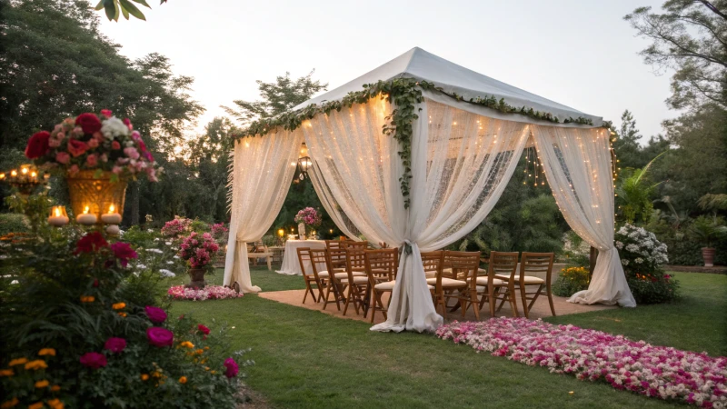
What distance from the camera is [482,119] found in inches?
262

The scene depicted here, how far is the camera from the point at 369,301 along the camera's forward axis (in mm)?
7121

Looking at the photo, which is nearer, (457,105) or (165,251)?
(165,251)

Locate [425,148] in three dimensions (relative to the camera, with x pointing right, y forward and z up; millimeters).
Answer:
(721, 5930, 647)

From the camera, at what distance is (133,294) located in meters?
2.67

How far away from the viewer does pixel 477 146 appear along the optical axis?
21.7ft

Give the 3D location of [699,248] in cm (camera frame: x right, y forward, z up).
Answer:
(1013, 1545, -133)

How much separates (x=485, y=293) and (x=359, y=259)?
1.89 m

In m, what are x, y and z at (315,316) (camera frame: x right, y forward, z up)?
(-0.64, 6.82, -1.49)

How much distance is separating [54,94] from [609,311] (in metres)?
20.4

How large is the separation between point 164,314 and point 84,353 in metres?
0.39

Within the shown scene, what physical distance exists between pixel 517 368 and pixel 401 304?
1818 millimetres

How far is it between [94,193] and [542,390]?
3268 mm

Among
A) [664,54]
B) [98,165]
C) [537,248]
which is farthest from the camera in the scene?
[664,54]

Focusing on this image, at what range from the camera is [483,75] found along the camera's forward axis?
7.70 m

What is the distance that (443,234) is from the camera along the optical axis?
6.24m

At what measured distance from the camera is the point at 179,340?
2.86m

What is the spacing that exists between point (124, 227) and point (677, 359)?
19.5 metres

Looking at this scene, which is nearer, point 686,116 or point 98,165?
point 98,165

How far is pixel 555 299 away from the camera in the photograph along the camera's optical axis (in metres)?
8.72

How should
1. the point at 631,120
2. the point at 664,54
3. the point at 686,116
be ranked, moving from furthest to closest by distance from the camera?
the point at 631,120 → the point at 686,116 → the point at 664,54

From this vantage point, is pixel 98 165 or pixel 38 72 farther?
pixel 38 72

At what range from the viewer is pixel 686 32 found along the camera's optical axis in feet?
56.1
